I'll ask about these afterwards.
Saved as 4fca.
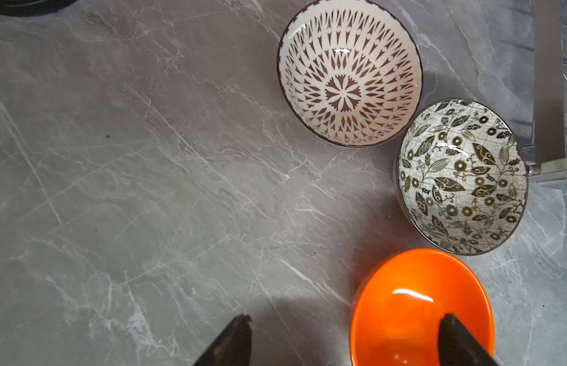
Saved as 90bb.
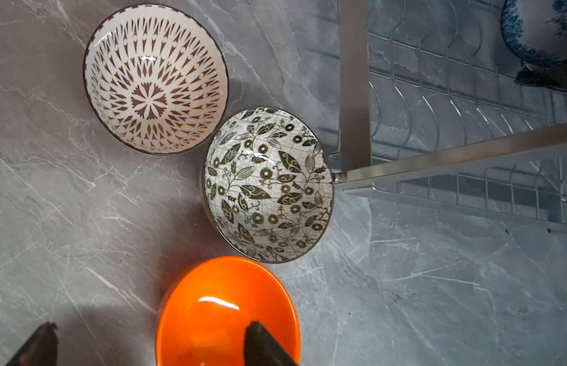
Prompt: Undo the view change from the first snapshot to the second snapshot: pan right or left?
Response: Left.

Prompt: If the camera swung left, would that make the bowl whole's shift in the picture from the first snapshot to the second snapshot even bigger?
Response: No.

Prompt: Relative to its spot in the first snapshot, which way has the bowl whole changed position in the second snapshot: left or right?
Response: Left.

